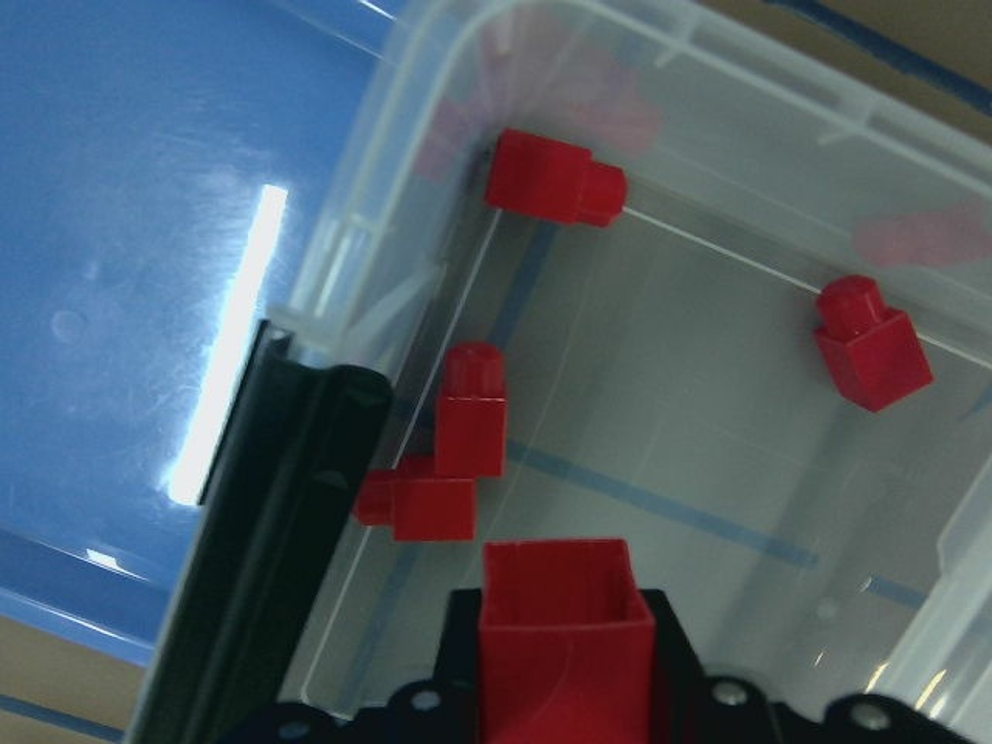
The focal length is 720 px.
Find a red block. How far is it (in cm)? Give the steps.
Location: (865, 340)
Endpoints: (842, 279), (894, 402)
Apparent size = sqrt((894 - 842)^2 + (402 - 279)^2) = 134 px
Physical size ≈ 5.6 cm
Depth = focal length * physical size / apparent size = 720 * 5.6 / 134 = 30.1 cm
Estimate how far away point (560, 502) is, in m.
0.340
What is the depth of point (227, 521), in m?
0.169
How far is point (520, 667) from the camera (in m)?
0.127
